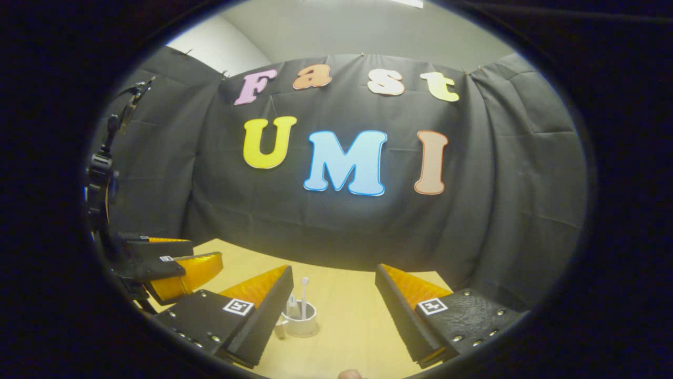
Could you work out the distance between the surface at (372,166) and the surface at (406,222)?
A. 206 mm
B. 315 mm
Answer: B. 315 mm
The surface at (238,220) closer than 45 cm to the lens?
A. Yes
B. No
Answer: B. No
